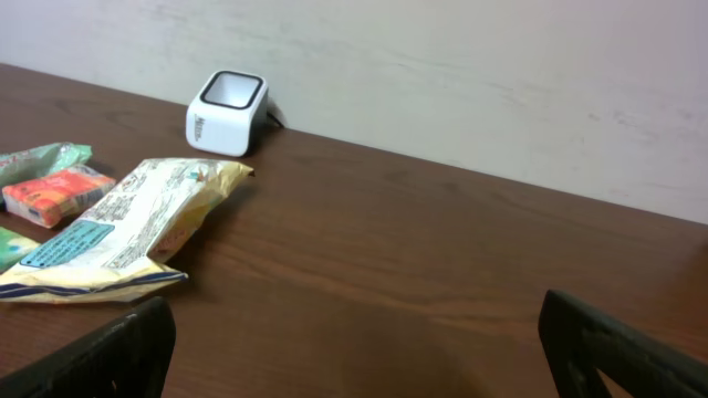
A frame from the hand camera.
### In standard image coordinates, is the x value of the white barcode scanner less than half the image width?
yes

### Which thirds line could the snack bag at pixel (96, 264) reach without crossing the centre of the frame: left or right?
left

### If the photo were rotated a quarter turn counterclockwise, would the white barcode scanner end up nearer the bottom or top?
bottom

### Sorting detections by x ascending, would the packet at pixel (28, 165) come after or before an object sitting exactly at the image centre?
before

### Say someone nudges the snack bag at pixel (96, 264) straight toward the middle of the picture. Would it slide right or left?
right

